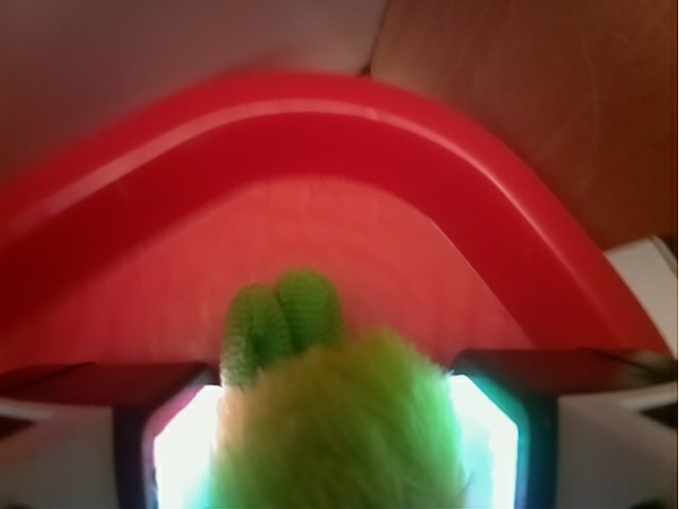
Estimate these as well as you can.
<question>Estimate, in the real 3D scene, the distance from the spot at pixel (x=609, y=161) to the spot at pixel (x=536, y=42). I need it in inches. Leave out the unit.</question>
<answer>1.2</answer>
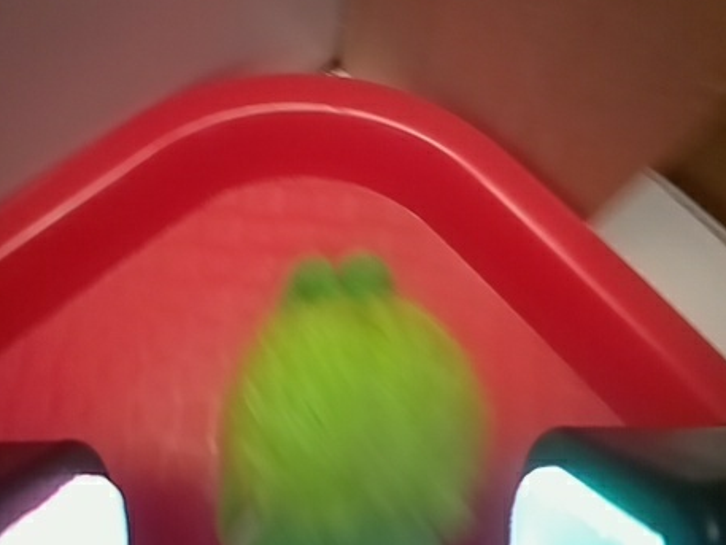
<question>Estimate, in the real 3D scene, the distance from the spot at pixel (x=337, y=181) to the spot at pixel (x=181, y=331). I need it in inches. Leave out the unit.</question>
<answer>2.1</answer>
